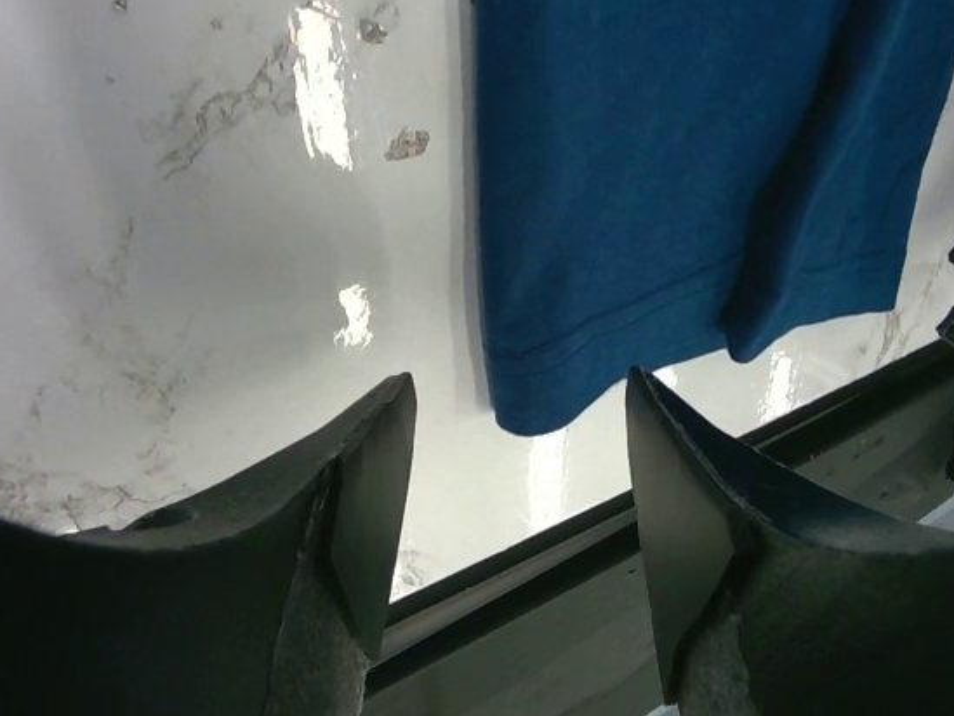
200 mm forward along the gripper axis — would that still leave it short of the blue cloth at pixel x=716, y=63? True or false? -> false
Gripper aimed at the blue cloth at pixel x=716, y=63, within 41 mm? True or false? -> false
